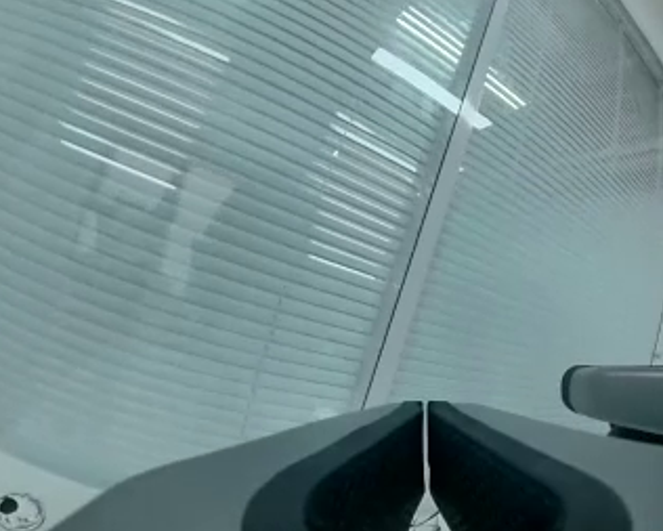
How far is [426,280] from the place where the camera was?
514 millimetres

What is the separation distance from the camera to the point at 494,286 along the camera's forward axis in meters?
0.55

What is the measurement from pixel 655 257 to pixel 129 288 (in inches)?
55.11

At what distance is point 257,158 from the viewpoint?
440 mm

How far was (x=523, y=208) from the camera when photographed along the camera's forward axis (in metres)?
0.56

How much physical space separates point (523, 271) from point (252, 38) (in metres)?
0.64

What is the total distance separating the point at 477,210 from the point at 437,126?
0.17 m

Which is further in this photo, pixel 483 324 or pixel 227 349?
pixel 483 324

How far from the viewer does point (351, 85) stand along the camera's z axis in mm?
458

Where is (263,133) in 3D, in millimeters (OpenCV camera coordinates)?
(-102, -185, 438)

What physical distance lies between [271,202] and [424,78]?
338 millimetres

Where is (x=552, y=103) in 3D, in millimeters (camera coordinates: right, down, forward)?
(494, -382, 559)

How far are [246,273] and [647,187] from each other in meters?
1.19

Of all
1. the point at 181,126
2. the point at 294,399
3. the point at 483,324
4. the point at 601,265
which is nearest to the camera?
the point at 181,126

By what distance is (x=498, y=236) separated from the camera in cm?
54.3

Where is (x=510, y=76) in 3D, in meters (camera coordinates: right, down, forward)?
(0.356, -0.402, 0.524)

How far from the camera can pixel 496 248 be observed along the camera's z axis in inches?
21.48

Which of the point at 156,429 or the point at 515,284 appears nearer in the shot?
the point at 156,429

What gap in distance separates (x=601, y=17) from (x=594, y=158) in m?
0.55

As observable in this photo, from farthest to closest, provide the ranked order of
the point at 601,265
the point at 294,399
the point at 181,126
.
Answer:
the point at 601,265, the point at 294,399, the point at 181,126

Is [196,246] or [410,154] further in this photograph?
[410,154]

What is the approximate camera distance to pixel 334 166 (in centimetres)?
46.6

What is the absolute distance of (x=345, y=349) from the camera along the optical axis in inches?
19.56
